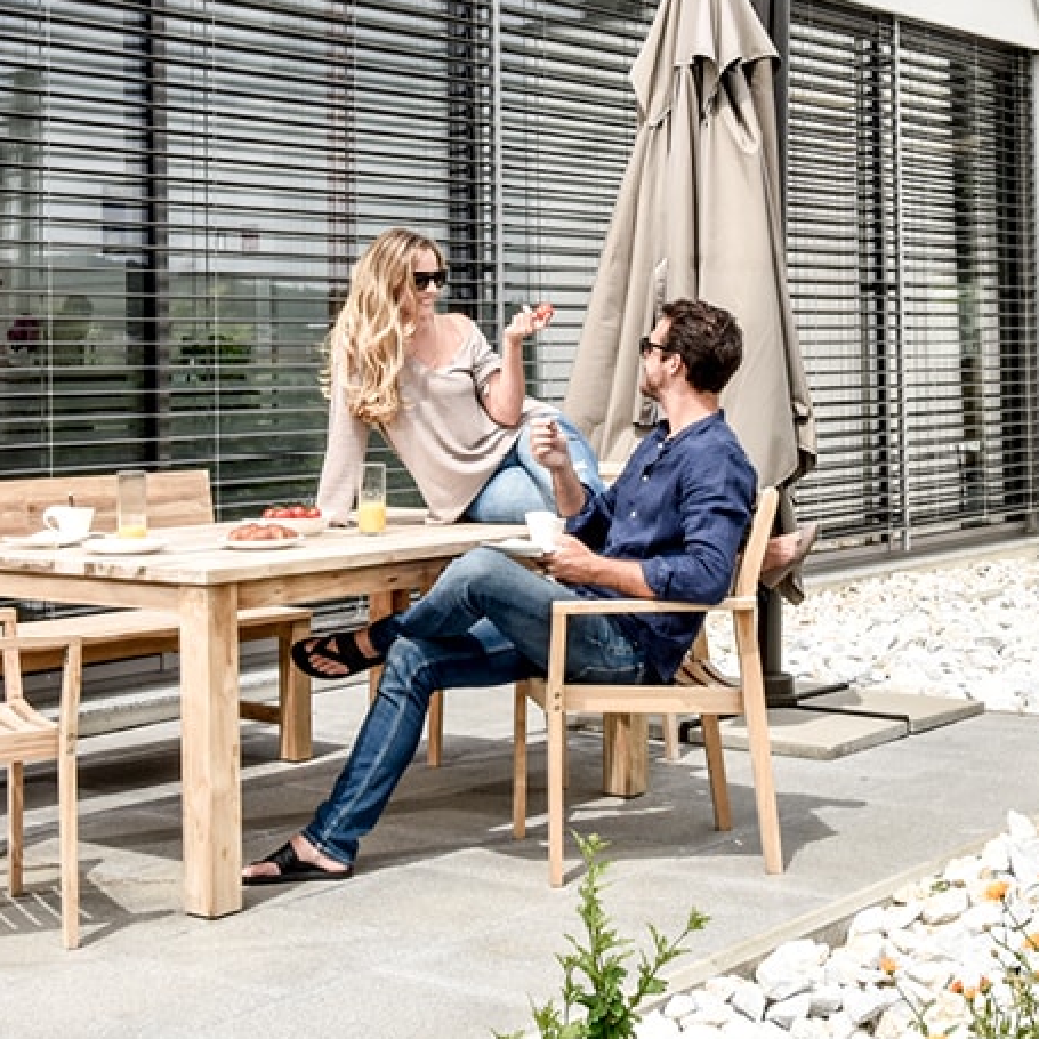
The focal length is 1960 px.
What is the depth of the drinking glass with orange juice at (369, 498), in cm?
480.1
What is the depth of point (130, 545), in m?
4.58
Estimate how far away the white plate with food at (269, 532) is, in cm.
469.5
